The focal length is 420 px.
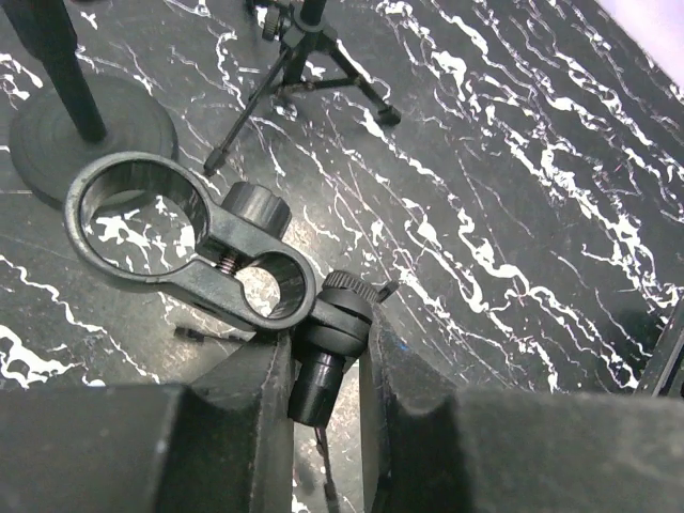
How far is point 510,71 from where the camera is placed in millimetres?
453

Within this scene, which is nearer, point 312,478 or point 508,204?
point 312,478

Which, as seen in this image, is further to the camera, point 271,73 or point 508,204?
point 508,204

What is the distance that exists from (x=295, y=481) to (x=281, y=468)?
22.1cm

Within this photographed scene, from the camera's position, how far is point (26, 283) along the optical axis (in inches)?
10.85

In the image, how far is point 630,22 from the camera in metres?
0.535

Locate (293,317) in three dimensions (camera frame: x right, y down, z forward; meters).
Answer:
(-0.010, 0.014, 0.101)

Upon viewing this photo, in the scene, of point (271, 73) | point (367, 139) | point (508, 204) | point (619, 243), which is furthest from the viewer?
point (619, 243)

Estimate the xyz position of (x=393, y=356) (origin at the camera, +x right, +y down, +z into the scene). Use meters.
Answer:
(0.013, 0.021, 0.093)

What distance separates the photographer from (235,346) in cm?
30.5

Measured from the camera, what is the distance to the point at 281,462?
0.328 ft

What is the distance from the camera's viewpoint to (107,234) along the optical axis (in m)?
0.297

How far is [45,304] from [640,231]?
0.560 metres

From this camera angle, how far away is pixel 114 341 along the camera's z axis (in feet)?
0.928

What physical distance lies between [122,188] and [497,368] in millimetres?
344

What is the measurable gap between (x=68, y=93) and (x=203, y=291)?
0.711 feet

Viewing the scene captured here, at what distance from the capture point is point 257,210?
0.102 m
